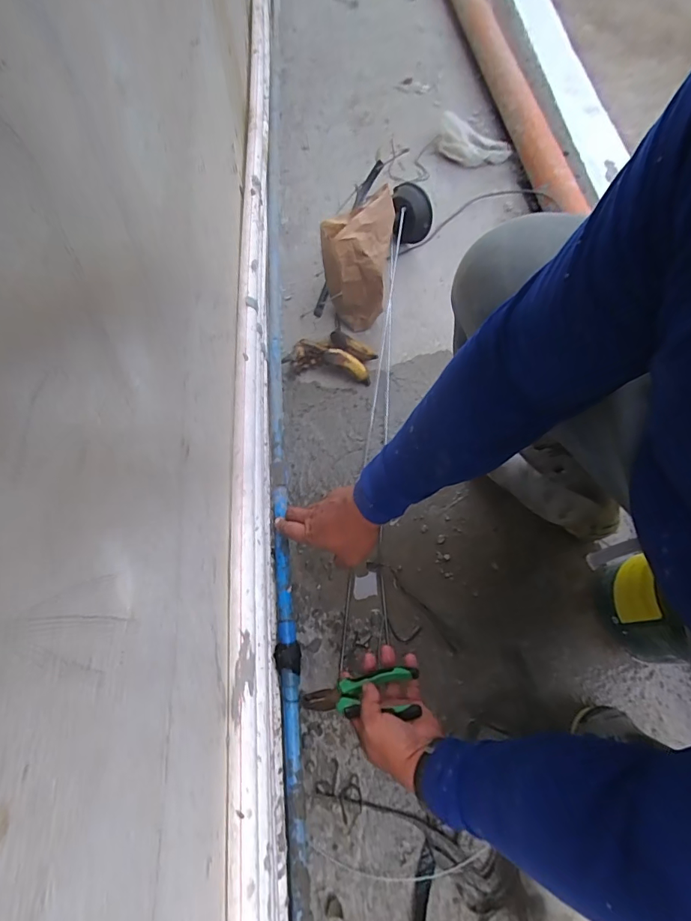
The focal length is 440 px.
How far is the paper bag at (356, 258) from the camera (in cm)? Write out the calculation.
Edge pixels: (370, 197), (369, 329)
Physical span ≈ 25.2 cm
Span in pixels = √((370 - 369)² + (329 - 197)²) = 132 px
Depth = focal length · physical span / span in pixels = 440 · 25.2 / 132 = 84.0 cm
